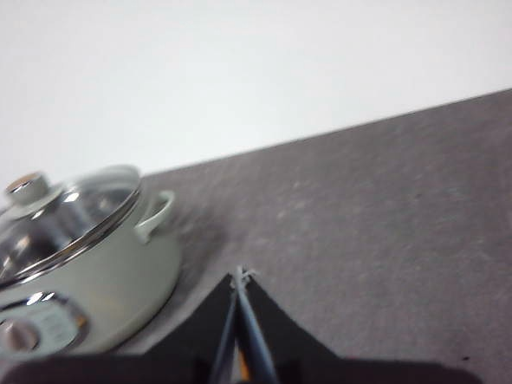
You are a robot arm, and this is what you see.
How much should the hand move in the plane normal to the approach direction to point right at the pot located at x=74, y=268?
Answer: 15.6 cm to the left, 11.3 cm down
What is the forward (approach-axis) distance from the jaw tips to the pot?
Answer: 20.5 cm
